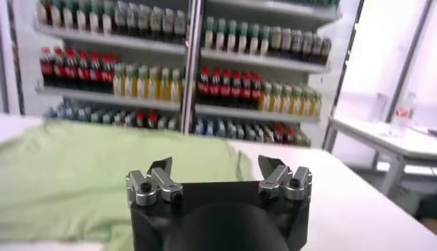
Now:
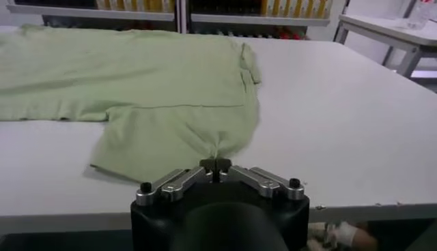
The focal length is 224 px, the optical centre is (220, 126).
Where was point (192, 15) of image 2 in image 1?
[197, 107]
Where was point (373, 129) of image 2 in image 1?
out of view
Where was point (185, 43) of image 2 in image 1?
[187, 145]
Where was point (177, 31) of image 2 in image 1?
[181, 121]
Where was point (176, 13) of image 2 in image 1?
[182, 105]
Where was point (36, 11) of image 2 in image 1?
[59, 94]
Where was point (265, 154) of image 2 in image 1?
out of view
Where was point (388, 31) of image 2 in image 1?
[373, 138]
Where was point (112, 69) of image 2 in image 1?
[115, 178]
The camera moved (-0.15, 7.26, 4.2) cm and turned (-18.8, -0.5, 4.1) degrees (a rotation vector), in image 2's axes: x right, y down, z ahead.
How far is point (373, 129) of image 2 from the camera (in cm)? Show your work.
In image 1: out of view, so can't triangulate
Depth by eye ≈ 30.4 cm
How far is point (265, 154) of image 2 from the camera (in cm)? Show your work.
In image 1: out of view, so can't triangulate
Depth by eye ≈ 25.1 cm
